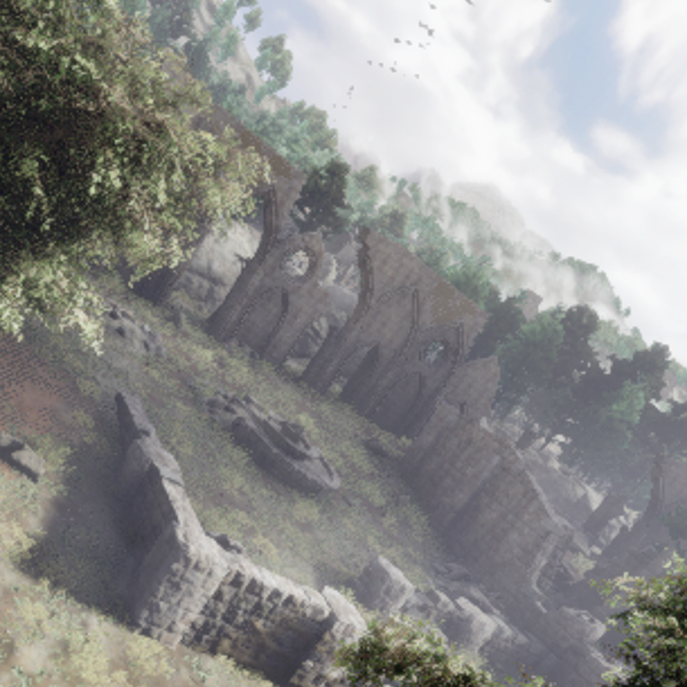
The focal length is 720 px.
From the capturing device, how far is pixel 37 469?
55.7ft

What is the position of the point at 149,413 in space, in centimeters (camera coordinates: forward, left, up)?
(2561, 709, -257)

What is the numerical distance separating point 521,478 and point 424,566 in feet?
23.5

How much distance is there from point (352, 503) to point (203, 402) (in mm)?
8189

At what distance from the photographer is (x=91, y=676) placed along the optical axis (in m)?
12.6

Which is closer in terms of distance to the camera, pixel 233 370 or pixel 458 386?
pixel 233 370

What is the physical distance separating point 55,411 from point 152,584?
7.90m

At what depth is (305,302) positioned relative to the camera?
43071 mm

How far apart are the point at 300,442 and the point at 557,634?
44.1ft

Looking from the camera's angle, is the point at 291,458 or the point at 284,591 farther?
the point at 291,458

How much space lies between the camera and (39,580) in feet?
46.2

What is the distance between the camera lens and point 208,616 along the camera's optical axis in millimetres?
15988

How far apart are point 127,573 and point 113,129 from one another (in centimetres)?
1048

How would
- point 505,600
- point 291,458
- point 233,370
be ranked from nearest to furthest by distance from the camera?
point 291,458 → point 505,600 → point 233,370

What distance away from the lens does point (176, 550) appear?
15.1m

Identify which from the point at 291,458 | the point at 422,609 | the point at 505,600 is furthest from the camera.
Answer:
the point at 505,600

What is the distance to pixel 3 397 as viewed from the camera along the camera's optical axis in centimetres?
1923

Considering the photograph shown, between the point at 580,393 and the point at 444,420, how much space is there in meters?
42.9

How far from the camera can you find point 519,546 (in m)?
34.1

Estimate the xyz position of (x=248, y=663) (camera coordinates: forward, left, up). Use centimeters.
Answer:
(1678, 232, -799)

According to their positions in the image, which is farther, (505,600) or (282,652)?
(505,600)

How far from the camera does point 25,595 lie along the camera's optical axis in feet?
44.3

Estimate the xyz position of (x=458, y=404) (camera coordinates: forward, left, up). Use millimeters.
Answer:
(50192, -7409, -4441)
